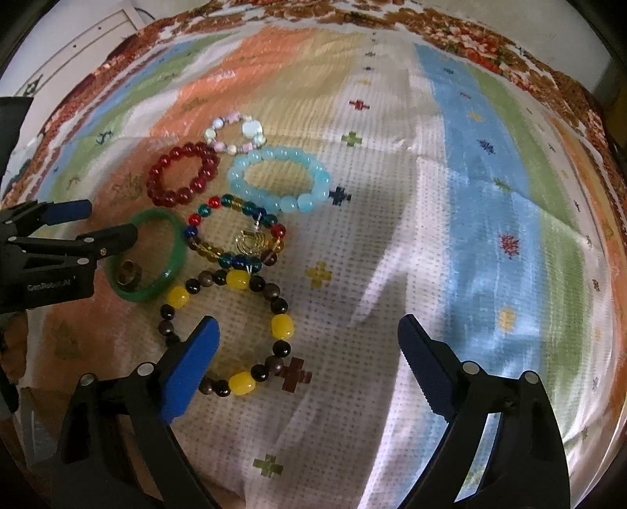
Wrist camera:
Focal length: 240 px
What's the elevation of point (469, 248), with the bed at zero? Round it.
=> ~0 cm.
